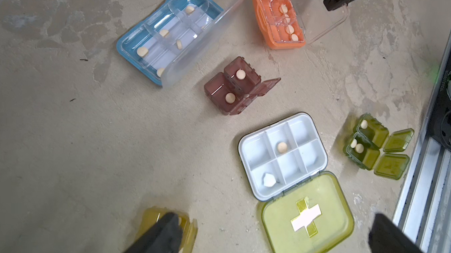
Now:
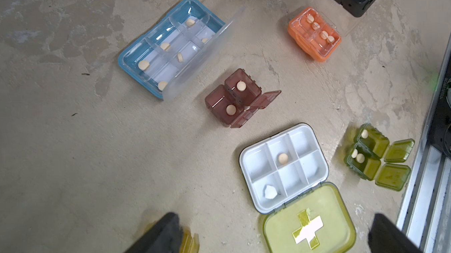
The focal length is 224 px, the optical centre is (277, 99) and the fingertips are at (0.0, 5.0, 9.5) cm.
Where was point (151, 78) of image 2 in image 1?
[150, 65]
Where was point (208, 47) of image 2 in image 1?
[206, 34]
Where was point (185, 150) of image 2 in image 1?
[184, 137]
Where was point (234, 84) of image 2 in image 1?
[233, 72]
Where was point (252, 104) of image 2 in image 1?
[251, 92]
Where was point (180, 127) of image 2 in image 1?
[178, 114]
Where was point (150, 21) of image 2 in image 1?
[149, 8]
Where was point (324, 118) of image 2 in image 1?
[324, 108]
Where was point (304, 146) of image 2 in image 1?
[304, 135]
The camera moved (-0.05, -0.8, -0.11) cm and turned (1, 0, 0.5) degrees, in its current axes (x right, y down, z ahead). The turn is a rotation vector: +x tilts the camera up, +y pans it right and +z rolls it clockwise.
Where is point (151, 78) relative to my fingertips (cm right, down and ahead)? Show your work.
In image 1: (150, 65)
Lens distortion: small
Corrected for the turn = (150, 65) rotated by (-1, 0, -0.5) degrees = (150, 70)
Disparity in y = 70 - 78 = -8 px, too small to triangulate
Depth ~ 23.9 cm
Right of the camera ~ -13.5 cm
Down from the camera ~ -2.0 cm
Offset = (right, down, depth) - fingertips = (-13.5, -2.0, 23.9) - (0.0, 5.0, 9.5) = (-13.5, -7.0, 14.4) cm
Would closing now pinch that exact spot? no
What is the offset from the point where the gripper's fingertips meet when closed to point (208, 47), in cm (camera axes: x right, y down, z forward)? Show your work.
In image 1: (206, 34)
Lens distortion: small
Corrected for the turn = (206, 34) rotated by (-1, 0, -0.5) degrees = (206, 39)
Disparity in y = 39 - 47 = -8 px, too small to triangulate
Depth ~ 25.7 cm
Right of the camera ~ -7.9 cm
Down from the camera ~ -5.5 cm
Offset = (right, down, depth) - fingertips = (-7.9, -5.5, 25.7) - (0.0, 5.0, 9.5) = (-7.9, -10.5, 16.2) cm
Would closing now pinch that exact spot? no
